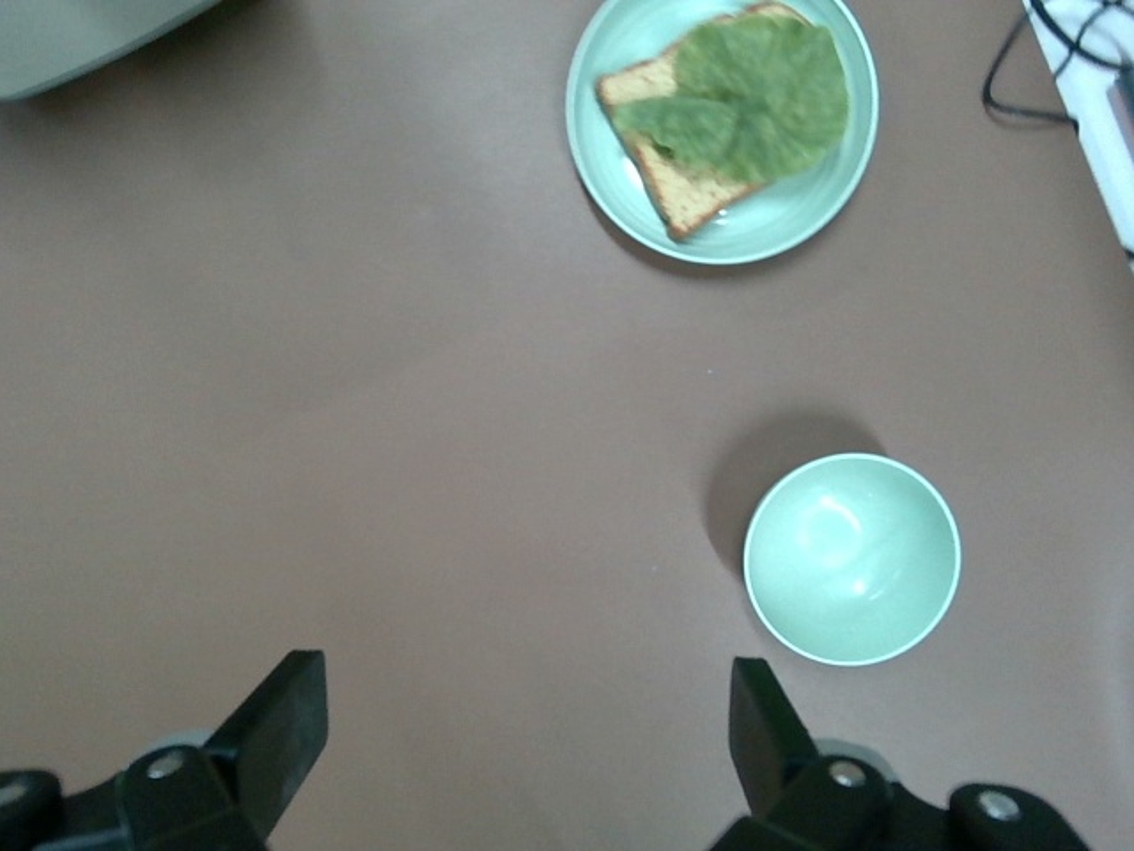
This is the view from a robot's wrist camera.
The distance between the lens and the sky blue cup located at <853, 545> is 473mm.
The estimated width of the sky blue cup located at <853, 545> is 133mm.
